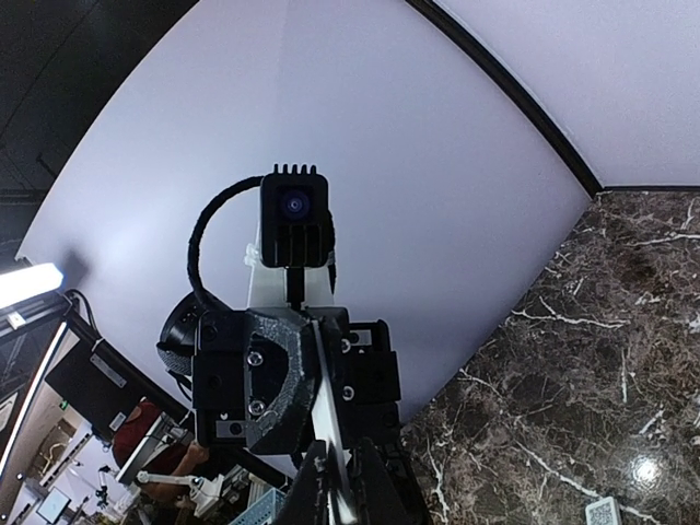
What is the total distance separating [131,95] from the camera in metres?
0.640

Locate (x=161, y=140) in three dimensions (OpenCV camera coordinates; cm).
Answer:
(-35.5, -24.5, 66.2)

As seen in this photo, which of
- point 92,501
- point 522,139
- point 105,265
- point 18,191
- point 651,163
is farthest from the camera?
point 92,501

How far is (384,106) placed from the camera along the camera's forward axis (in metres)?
0.699

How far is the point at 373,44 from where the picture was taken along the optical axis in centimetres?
68.0

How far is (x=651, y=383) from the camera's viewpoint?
34.3 cm

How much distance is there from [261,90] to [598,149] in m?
0.712

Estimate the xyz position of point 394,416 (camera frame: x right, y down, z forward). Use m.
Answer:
(0.027, 0.075, 0.174)

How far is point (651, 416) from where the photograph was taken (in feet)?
1.030

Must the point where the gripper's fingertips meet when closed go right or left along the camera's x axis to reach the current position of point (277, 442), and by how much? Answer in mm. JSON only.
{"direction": "left", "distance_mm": 25}

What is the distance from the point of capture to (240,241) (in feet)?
2.320

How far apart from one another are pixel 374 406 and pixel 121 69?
260.8cm

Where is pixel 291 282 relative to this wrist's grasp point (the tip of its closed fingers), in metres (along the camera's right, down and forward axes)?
(-0.026, -0.042, 0.103)

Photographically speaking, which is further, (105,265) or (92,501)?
(92,501)

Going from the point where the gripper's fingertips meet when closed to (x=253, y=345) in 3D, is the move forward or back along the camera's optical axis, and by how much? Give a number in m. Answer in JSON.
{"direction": "forward", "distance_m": 0.062}

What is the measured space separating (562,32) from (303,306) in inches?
25.17

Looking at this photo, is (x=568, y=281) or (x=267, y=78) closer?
(x=568, y=281)

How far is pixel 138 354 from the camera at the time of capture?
0.714 meters

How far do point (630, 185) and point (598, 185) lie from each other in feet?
0.353

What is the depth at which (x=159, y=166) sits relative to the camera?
0.668 metres

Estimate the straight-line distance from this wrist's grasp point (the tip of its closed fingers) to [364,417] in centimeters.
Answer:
7.8

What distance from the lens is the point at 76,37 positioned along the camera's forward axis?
178.2 cm

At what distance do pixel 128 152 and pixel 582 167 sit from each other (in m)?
0.999

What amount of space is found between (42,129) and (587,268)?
9.725 ft

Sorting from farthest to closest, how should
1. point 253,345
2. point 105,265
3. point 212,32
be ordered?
point 105,265 > point 212,32 > point 253,345

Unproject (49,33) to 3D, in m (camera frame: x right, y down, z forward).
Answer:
(-1.864, -1.479, 1.584)

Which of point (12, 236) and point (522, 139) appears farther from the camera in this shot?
point (12, 236)
